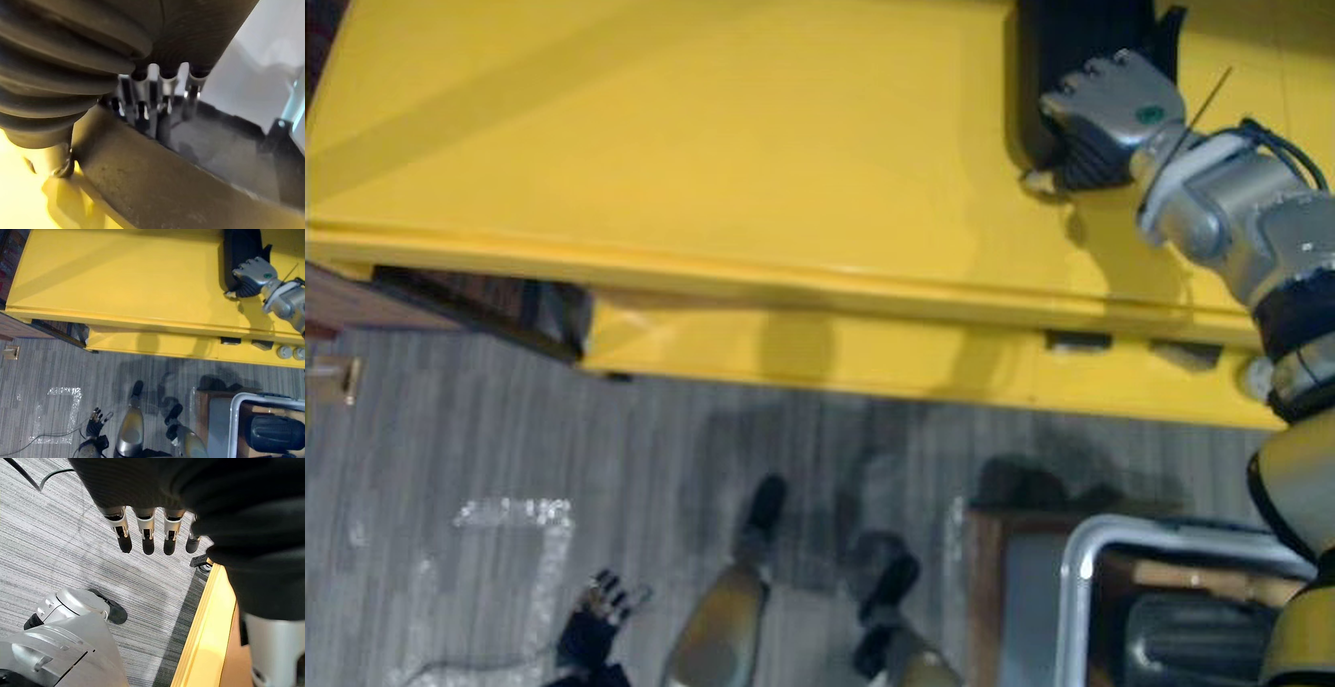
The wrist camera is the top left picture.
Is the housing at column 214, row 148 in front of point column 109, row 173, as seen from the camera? No.
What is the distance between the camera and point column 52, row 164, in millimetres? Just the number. 86
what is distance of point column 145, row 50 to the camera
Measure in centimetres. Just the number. 6.4
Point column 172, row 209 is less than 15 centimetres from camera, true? Yes.
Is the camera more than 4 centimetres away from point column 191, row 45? Yes.
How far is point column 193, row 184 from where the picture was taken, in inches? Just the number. 2.9
